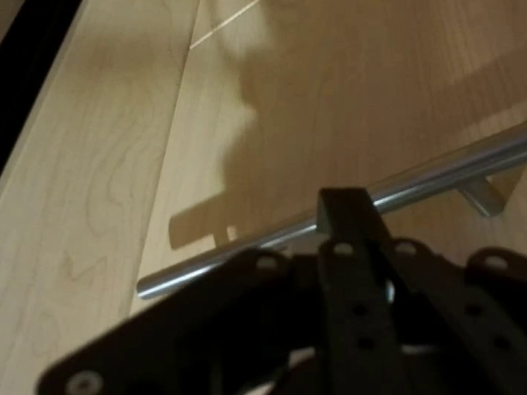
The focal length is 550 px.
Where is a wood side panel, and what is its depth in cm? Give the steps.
Location: (95, 208)
Edges: (18, 145), (152, 206)
Size in the image = √((152 − 18)² + (206 − 145)²) = 147 px
Actual size ≈ 9.1 cm
Depth = focal length × actual size ÷ size in the image = 550 × 9.1 ÷ 147 = 34.0 cm
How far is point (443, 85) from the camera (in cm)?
24.6
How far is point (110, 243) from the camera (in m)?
0.328
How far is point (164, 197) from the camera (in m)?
0.356
